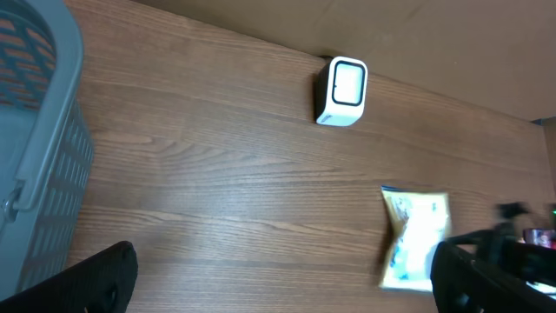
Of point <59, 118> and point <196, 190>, point <59, 118> is higher.
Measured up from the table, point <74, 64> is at 27.9 cm.
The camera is 51.1 cm above the table.
